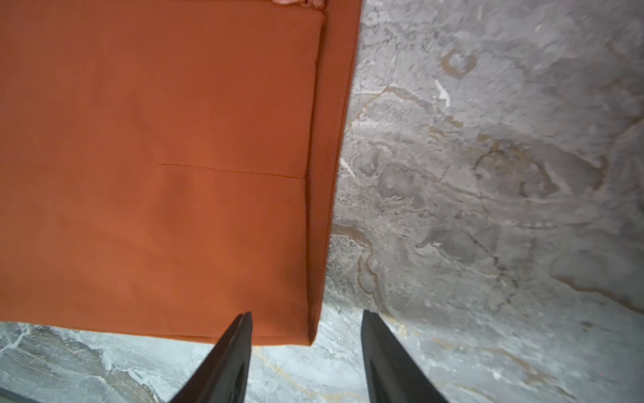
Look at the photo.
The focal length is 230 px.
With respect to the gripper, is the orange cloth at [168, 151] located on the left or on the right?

Going by the photo, left.

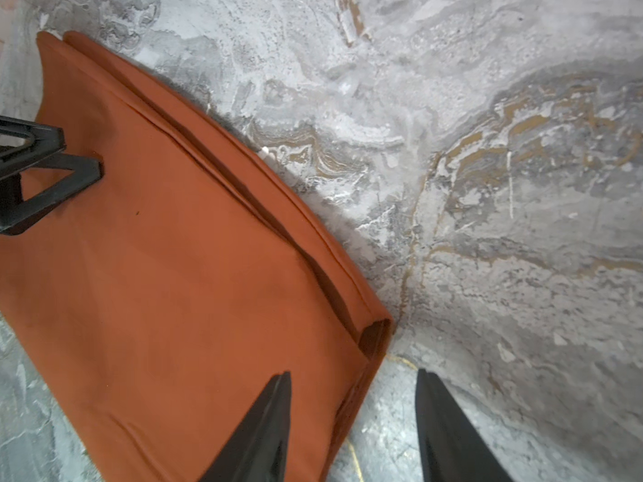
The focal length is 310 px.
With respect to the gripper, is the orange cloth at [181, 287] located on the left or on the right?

Going by the photo, left.

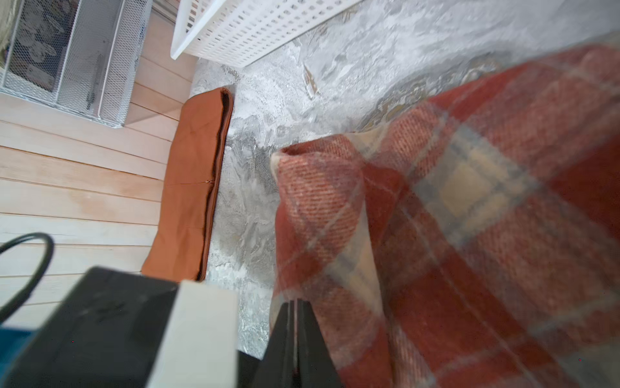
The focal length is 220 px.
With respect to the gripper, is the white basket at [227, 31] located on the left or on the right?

Going by the photo, left.

